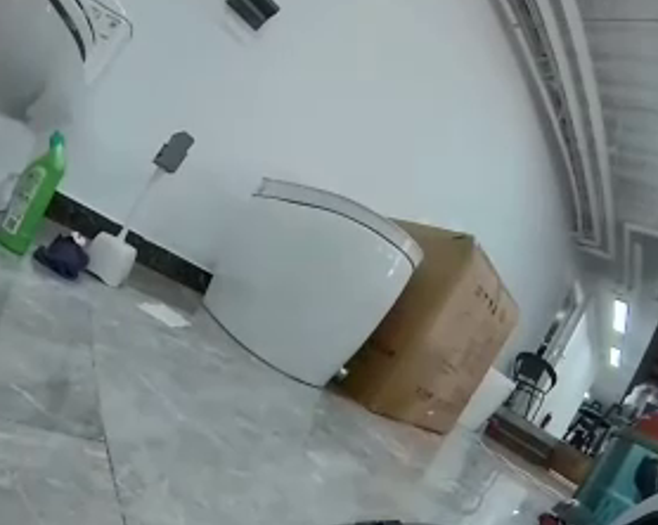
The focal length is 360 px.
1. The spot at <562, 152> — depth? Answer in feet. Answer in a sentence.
The depth at the spot at <562, 152> is 9.4 feet.
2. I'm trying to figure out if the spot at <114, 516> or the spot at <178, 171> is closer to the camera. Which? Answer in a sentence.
Out of the spot at <114, 516> and the spot at <178, 171>, closest to the camera is the spot at <114, 516>.
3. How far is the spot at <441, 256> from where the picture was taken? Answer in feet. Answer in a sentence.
The z-distance from the camera to the spot at <441, 256> is 3.8 feet.
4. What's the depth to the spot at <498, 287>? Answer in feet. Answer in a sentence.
The spot at <498, 287> sits 4.0 feet from the camera.
